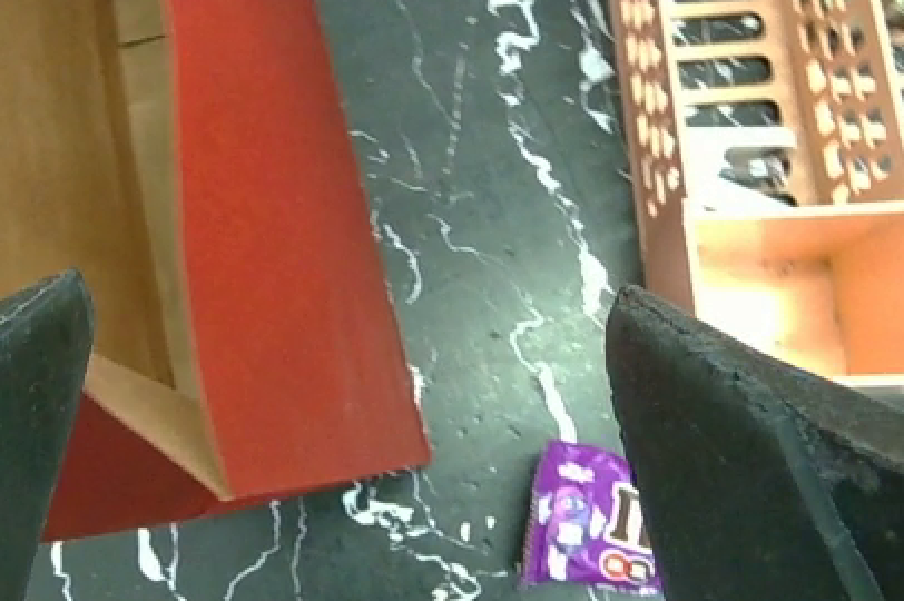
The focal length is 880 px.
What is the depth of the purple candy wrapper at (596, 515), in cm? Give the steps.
True size ≈ 5.3 cm
Endpoints: (589, 584), (604, 451)
Size in the image = √((604 - 589)² + (584 - 451)²) = 134 px
Depth = focal length × true size / size in the image = 880 × 5.3 / 134 = 34.8 cm
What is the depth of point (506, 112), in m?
0.44
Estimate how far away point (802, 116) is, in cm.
41.0
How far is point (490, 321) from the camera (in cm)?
41.0
